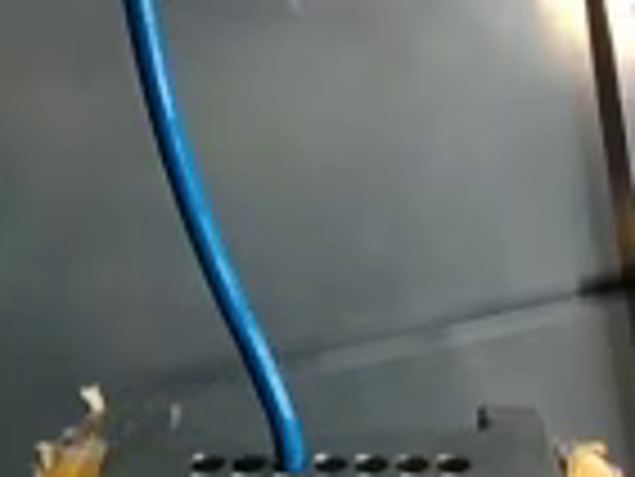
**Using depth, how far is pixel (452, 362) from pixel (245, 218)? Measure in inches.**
About 1.5 inches

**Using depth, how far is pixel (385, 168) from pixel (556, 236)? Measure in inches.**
About 1.1 inches

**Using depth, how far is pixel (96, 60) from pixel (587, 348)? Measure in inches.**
About 3.3 inches

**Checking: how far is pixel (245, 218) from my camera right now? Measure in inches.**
About 7.7 inches

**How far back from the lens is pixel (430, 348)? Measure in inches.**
About 7.9 inches

